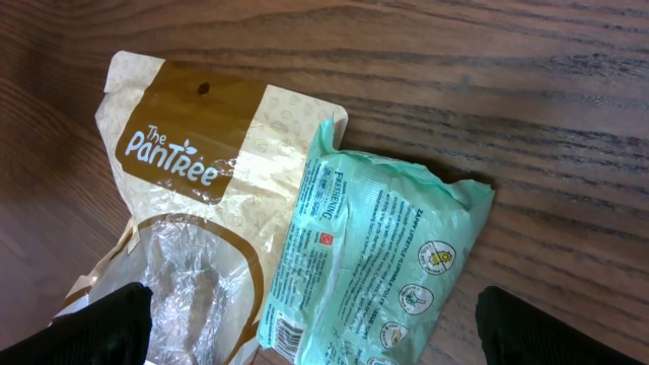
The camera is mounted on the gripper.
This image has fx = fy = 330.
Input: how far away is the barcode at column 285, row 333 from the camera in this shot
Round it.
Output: 6 inches
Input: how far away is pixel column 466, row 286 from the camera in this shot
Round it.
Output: 5 inches
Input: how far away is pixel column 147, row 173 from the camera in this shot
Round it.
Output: 6 inches
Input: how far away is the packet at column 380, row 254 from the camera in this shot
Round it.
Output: 5 inches
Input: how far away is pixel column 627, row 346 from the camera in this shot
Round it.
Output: 4 inches
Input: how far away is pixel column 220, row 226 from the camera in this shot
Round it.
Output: 6 inches
